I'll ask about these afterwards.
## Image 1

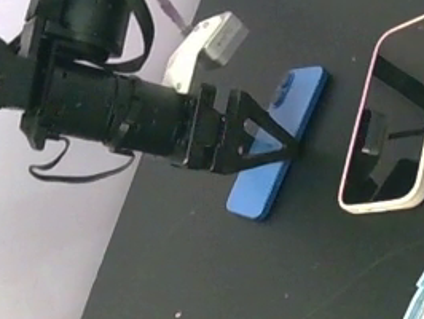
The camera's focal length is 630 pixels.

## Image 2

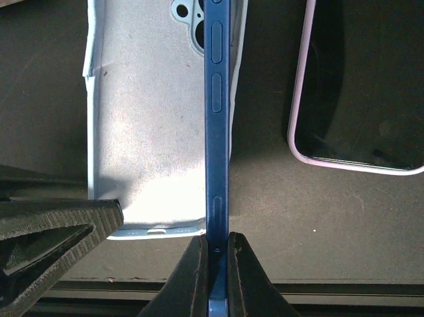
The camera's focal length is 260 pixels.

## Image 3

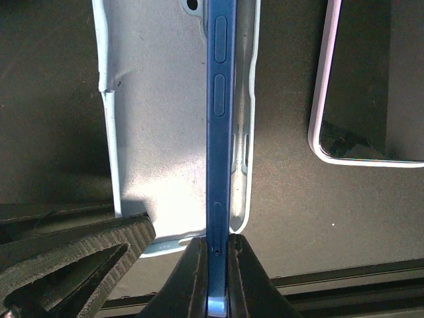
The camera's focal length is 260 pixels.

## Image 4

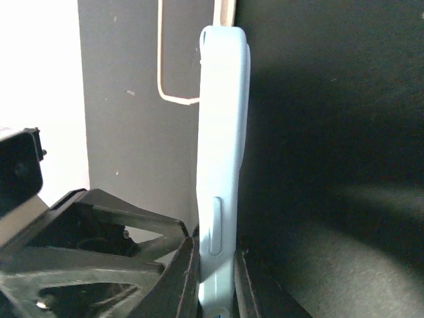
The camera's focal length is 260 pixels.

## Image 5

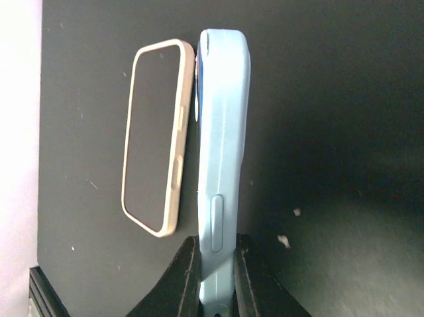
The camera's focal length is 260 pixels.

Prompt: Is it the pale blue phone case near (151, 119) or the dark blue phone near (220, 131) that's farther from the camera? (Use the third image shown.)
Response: the pale blue phone case

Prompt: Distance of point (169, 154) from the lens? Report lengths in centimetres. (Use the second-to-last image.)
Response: about 22.2 cm

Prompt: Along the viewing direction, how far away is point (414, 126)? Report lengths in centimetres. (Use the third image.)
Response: about 13.8 cm

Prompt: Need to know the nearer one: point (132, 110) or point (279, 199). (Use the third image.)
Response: point (132, 110)

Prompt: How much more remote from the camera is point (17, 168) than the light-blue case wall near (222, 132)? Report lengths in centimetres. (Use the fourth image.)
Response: about 7.5 cm

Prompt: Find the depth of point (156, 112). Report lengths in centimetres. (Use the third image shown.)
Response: about 13.9 cm

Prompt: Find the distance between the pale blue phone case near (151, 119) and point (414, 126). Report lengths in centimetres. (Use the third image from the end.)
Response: about 14.2 cm

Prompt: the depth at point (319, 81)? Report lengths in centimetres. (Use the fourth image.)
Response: about 10.1 cm

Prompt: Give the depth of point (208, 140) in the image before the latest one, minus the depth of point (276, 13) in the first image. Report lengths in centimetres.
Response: -62.3 cm

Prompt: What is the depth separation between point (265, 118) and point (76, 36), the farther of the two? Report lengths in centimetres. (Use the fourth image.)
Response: about 44.9 cm

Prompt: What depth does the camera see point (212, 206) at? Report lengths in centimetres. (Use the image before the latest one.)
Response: about 7.4 cm

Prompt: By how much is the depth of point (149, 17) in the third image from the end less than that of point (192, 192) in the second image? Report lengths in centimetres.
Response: 2.6 cm

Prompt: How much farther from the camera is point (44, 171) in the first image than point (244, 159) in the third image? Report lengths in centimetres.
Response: 68.5 cm

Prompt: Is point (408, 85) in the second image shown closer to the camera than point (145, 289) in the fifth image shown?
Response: yes

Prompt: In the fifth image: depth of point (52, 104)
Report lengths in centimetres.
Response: about 48.5 cm

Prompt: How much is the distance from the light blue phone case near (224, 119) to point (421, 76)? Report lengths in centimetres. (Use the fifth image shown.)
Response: about 8.4 cm

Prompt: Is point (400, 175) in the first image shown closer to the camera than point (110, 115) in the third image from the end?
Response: no

